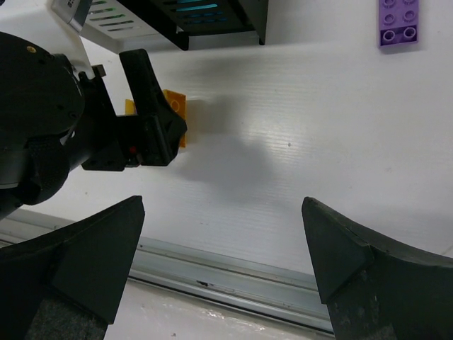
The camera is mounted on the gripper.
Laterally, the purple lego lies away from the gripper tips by 15.6 centimeters right.
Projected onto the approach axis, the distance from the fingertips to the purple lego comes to 18.8 centimeters.
